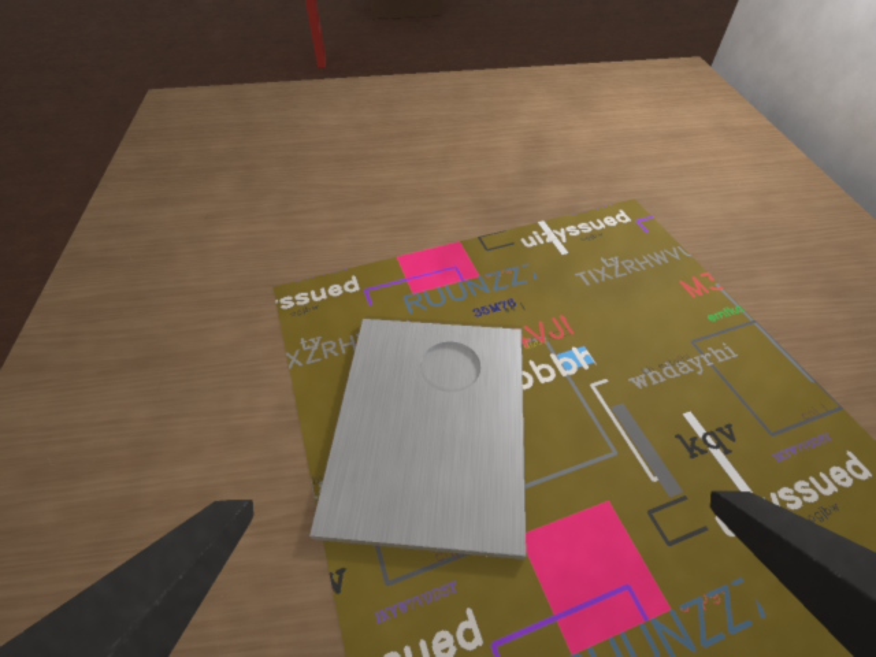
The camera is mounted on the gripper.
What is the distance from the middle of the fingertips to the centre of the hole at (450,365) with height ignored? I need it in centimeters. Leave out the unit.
17
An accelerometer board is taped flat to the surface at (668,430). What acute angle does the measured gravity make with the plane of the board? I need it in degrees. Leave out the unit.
90
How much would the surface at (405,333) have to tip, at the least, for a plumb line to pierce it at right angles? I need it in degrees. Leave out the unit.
0
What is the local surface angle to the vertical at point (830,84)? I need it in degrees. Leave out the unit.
0
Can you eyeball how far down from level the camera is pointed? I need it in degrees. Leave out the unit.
51
